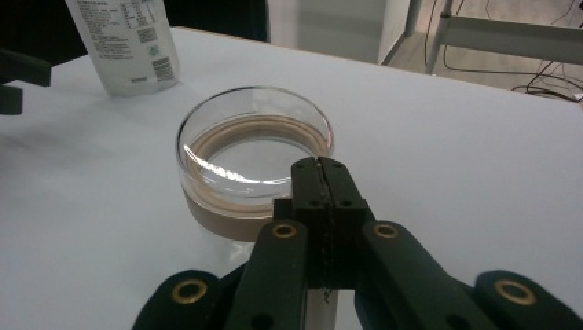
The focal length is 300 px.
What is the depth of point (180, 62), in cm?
47.7
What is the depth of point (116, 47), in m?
0.351
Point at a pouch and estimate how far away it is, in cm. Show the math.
Pixel: (127, 44)
Endpoints: (88, 51), (169, 30)
Apparent span = √((169 − 88)² + (51 − 30)²) = 84 px
Physical span ≈ 9.9 cm
Distance = focal length × physical span ÷ apparent span = 300 × 9.9 ÷ 84 = 35.4 cm
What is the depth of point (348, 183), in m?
0.093
